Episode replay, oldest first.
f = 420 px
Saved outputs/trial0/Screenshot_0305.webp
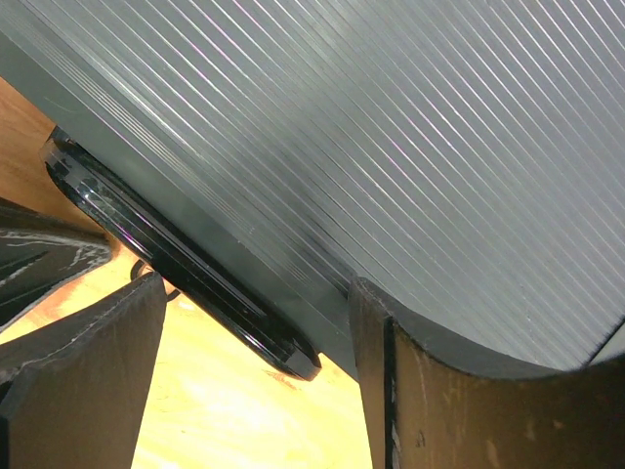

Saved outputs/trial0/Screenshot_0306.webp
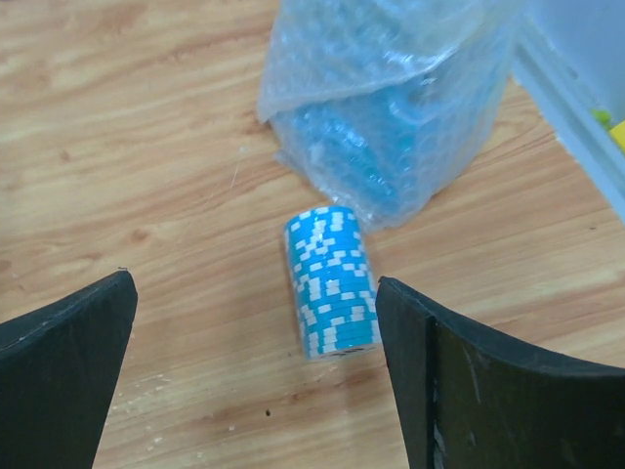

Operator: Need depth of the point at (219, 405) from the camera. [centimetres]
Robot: The point at (219, 405) sits about 20.5 centimetres away.
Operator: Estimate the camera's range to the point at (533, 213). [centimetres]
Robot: The point at (533, 213) sits about 25.0 centimetres away.
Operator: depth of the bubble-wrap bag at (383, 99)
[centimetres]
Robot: The camera is 18.2 centimetres from the bubble-wrap bag at (383, 99).
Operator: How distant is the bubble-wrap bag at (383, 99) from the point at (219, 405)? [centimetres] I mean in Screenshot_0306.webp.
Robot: Around 16.3 centimetres.
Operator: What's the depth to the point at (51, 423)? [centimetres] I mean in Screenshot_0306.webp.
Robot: Roughly 8.8 centimetres.
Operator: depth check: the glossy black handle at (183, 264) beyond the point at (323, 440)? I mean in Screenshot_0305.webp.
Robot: no
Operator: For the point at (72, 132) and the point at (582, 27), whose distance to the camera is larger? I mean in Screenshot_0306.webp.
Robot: The point at (582, 27) is the more distant one.
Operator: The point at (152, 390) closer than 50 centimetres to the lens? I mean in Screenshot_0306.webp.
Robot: yes
